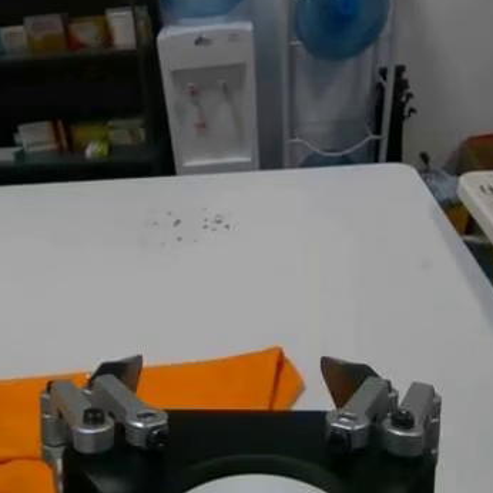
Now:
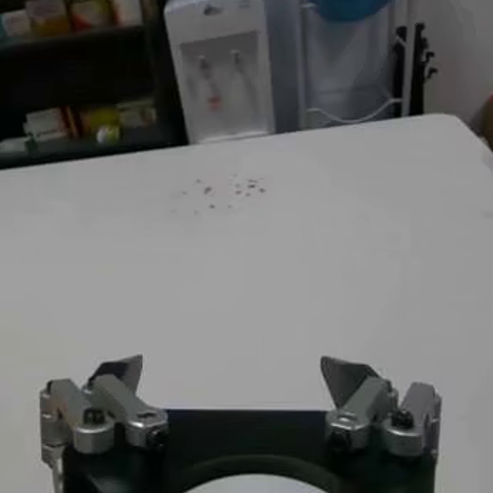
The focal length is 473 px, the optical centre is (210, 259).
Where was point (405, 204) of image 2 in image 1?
[354, 249]
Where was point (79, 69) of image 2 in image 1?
[72, 85]
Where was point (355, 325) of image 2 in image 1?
[292, 361]
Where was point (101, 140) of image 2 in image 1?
[90, 155]
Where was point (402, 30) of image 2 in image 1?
[383, 71]
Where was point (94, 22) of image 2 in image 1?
[90, 42]
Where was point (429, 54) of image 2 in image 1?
[409, 95]
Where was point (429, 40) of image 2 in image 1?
[409, 82]
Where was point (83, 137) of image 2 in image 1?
[72, 151]
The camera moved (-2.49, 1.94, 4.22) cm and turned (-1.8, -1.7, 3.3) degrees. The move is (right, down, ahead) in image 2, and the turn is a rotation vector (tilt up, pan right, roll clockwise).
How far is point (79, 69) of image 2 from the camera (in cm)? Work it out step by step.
Match in image 1: (72, 85)
Lens distortion: small
Without the rotation = (72, 85) rotated by (1.8, 1.7, -3.3) degrees = (75, 77)
Shift in y = 77 - 69 = 8 px, too small to triangulate
Depth by eye ≈ 182.6 cm
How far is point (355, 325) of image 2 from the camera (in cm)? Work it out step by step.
Match in image 1: (292, 361)
Lens distortion: small
Without the rotation = (292, 361) rotated by (1.8, 1.7, -3.3) degrees = (311, 341)
Shift in x = 311 - 355 = -44 px
Pixels from centre = 311 - 210 = 101 px
Depth = (focal length × move right - pixels from centre × move ahead) / shift = (473 × (-2.49) - 101 × 4.22) / (-44) = (-1177.77 - 426.22) / (-44) = -1603.99 / (-44) = 36.5 cm
